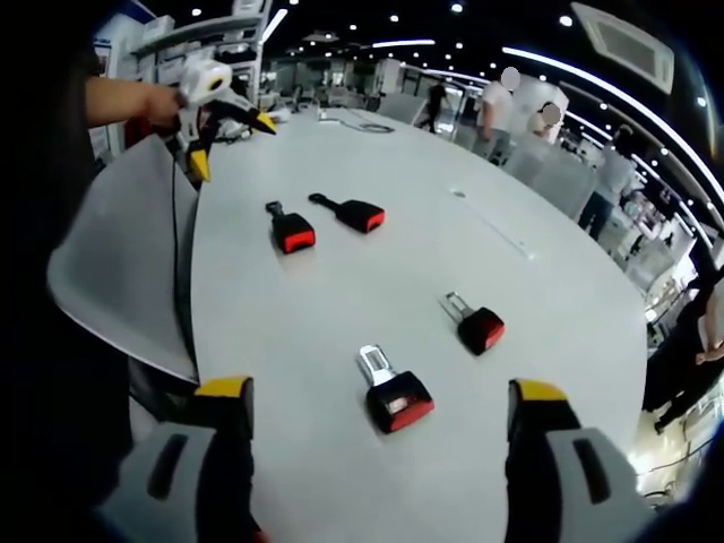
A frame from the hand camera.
Determine whether the point at (x=399, y=477) is positioned at a distance of less than 8 cm from the camera. Write 1 for yes and 0 for no. 0
I need to know which of the point at (x=217, y=106) and the point at (x=320, y=419) is farther from the camera. point at (x=217, y=106)
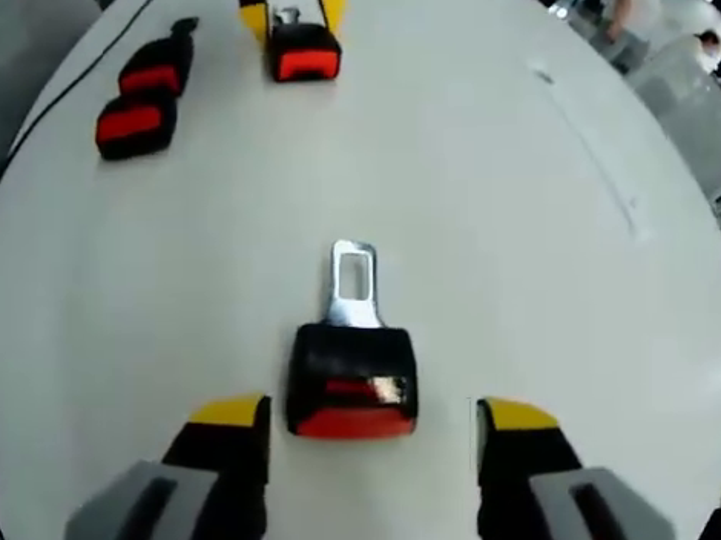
Determine whether the point at (x=517, y=422) is positioned at a distance of less than 20 cm from the camera. Write 1 for yes and 0 for no. 1
I need to know which of the point at (x=356, y=335) and the point at (x=296, y=158) is farther from the camera. point at (x=296, y=158)
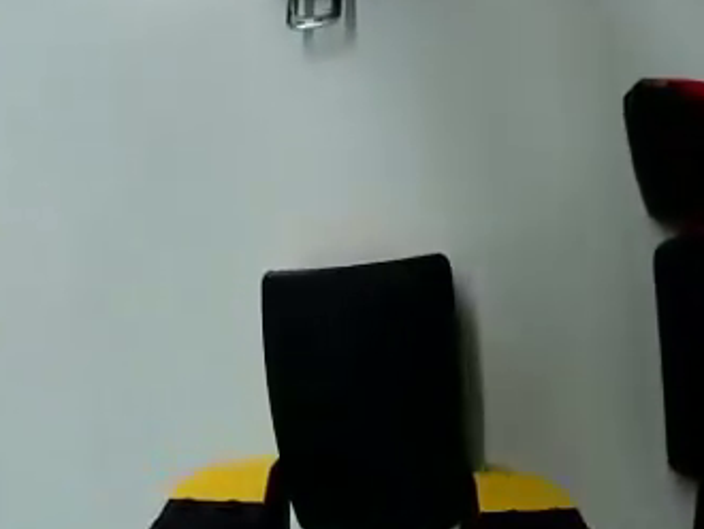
Determine whether the point at (x=557, y=15) is positioned at a distance of less than 7.7 cm from the camera. Write 1 for yes and 0 for no. 0
I need to know which of the point at (x=105, y=143) and the point at (x=568, y=158) is farther from the camera. point at (x=105, y=143)
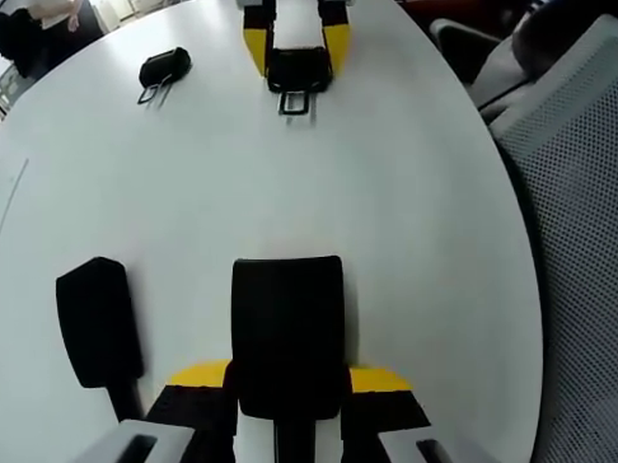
Determine whether the point at (x=485, y=244) is positioned at a distance of less than 6 cm from the camera. Write 1 for yes and 0 for no. 0
I need to know which of the point at (x=342, y=117) and the point at (x=430, y=358) is farther from the camera. point at (x=342, y=117)
